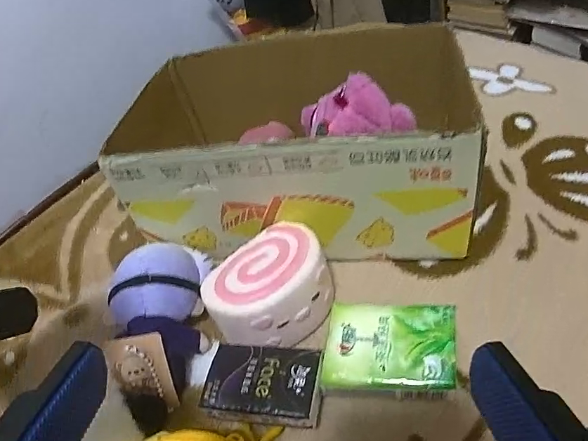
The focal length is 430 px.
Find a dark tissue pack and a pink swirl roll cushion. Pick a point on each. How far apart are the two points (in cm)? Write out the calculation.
Dark tissue pack: at (262, 383), depth ≈ 22.9 cm
Pink swirl roll cushion: at (269, 292), depth ≈ 23.9 cm
Offset across the image ≈ 5.1 cm
Depth offset = 23.9 - 22.9 = 1.0 cm
Distance = √(offset across the image² + depth offset²) = √(5.1² + 1.0²) = 5.2 cm
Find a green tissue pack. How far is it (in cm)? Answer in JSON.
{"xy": [392, 345], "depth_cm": 22.6}
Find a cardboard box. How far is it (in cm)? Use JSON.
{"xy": [297, 204], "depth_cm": 26.9}
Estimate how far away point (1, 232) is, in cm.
104.1
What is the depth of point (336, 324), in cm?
24.4
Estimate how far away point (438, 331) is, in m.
0.224
